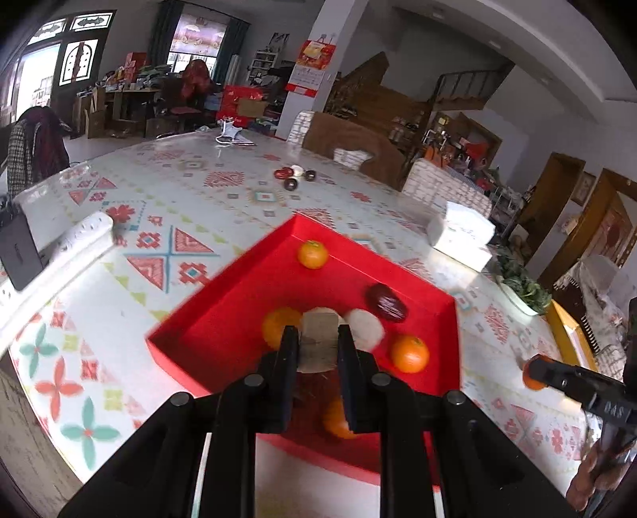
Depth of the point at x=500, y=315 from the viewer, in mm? 361 millimeters
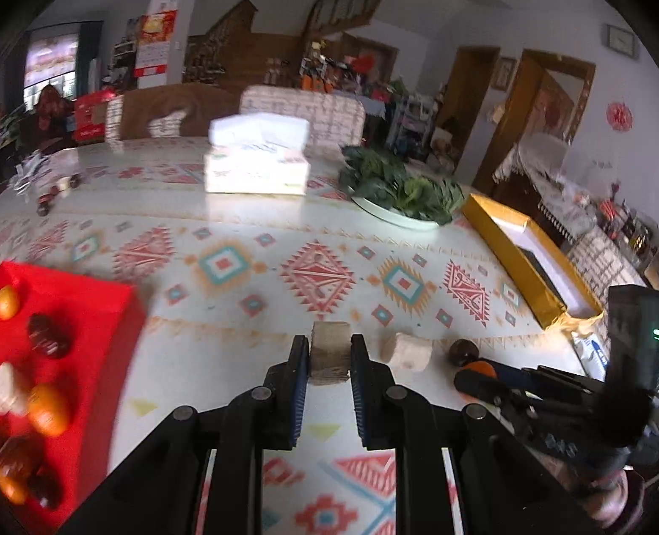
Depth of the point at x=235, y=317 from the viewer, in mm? 193 millimeters
